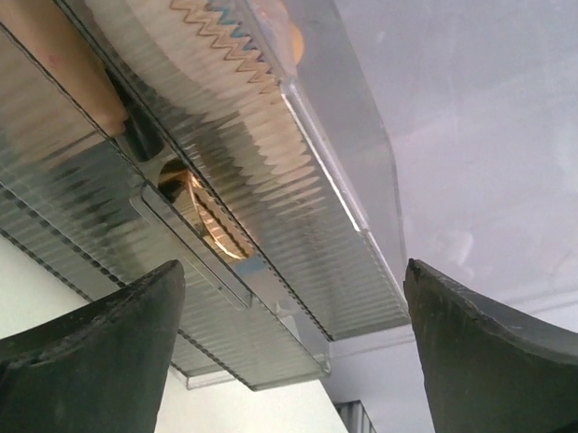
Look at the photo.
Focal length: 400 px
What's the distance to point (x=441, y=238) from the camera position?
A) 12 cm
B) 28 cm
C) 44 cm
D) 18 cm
C) 44 cm
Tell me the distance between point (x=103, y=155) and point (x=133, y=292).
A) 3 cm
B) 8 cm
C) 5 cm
B) 8 cm
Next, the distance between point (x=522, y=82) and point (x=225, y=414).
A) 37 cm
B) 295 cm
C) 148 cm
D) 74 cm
A) 37 cm
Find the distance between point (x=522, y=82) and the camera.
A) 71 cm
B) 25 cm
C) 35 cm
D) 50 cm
C) 35 cm
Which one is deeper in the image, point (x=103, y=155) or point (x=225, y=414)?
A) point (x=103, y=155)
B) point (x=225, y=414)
B) point (x=225, y=414)
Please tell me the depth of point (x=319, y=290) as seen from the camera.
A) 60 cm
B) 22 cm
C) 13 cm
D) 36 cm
B) 22 cm
